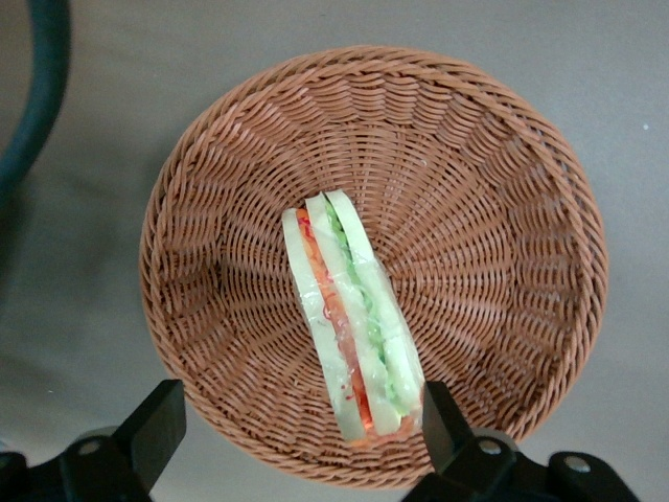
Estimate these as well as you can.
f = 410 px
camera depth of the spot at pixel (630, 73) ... 26.1 centimeters
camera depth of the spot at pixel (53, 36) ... 28.4 centimeters
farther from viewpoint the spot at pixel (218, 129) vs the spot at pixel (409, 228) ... The spot at pixel (409, 228)
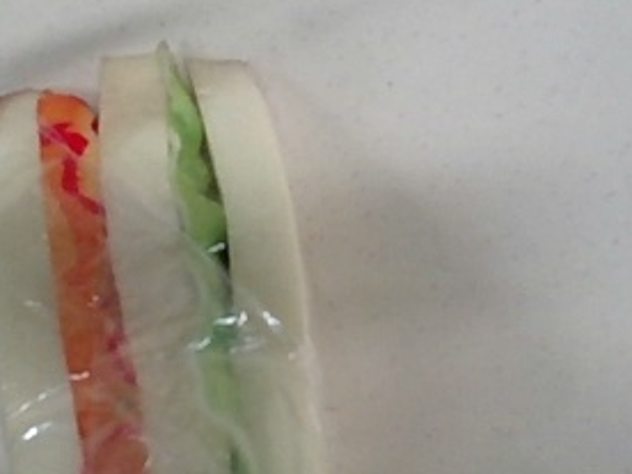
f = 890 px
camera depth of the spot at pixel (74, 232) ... 13.1 centimeters
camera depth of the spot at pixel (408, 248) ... 17.1 centimeters
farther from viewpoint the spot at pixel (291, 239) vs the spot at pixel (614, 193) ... The spot at pixel (614, 193)
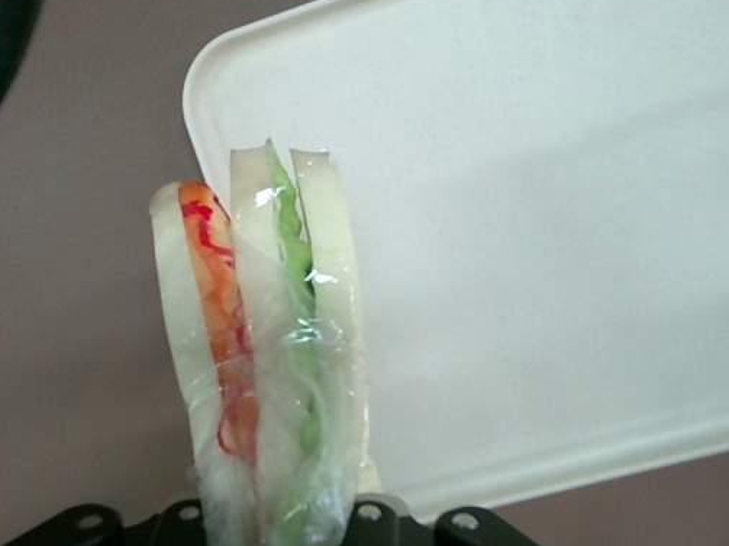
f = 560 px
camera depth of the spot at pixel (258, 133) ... 27.5 centimeters
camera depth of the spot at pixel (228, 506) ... 11.6 centimeters
